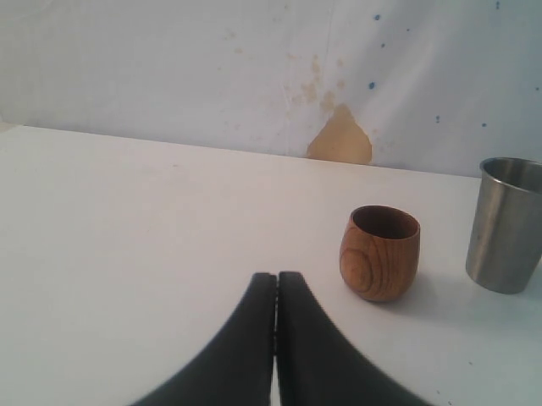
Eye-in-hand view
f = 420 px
[request] Say the depth of point (282, 260).
[reply] 386mm.
[request] Does point (143, 245) or point (494, 316) sit farther from the camera?
[reply] Point (143, 245).
[request] Where along the depth axis is point (114, 354), counting from the camera?
[reply] 281mm.
[request] Could you tell me how far apart point (114, 354) and point (473, 41) really are?
[reply] 512mm.
[request] Who's farther from the camera here, point (473, 41) or point (63, 72)?
[reply] Point (63, 72).
[request] need distance point (143, 245) to point (494, 316)
[reply] 308mm.
[request] Distance of point (123, 65) from the lens?
[reply] 620mm.
